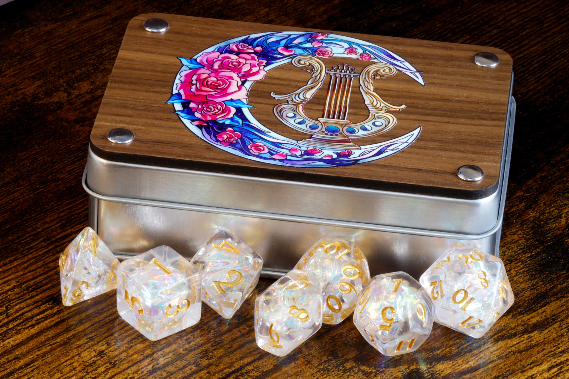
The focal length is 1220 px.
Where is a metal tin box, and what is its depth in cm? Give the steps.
Location: (301, 143)
Edge pixels: (93, 136), (510, 150)
Span in the image = √((510 − 93)² + (150 − 136)²) = 417 px
True span ≈ 10.9 cm
Distance from the camera = focal length × true span / span in the image = 1220 × 10.9 / 417 = 31.9 cm
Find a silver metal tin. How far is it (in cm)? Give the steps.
Location: (284, 213)
Edge pixels: (90, 206), (499, 223)
Span in the image = √((499 − 90)² + (223 − 206)²) = 409 px
True span ≈ 10.6 cm
Distance from the camera = focal length × true span / span in the image = 1220 × 10.6 / 409 = 31.6 cm
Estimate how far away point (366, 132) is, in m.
0.324
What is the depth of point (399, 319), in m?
0.297
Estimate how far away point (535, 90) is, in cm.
39.3
